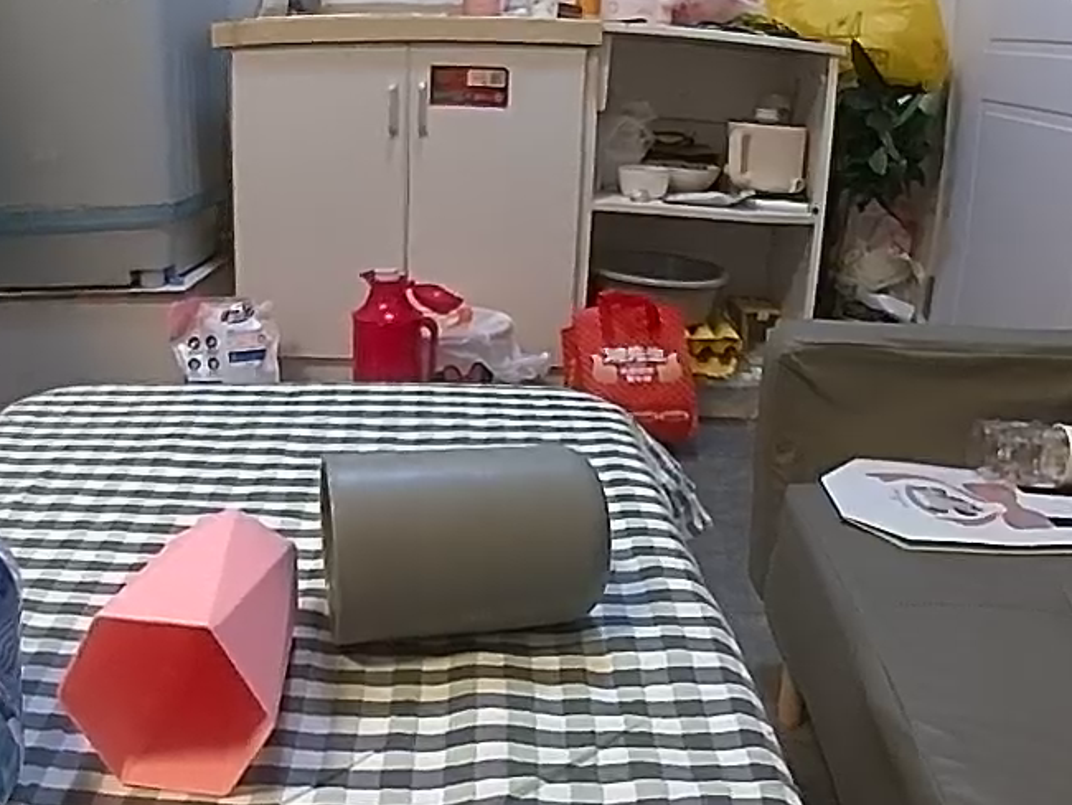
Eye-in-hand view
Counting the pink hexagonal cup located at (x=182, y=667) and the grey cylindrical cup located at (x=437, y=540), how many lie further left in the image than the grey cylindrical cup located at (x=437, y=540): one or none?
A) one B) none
A
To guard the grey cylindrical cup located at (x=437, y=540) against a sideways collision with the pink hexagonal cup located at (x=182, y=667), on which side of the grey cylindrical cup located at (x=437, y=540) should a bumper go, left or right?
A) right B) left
B
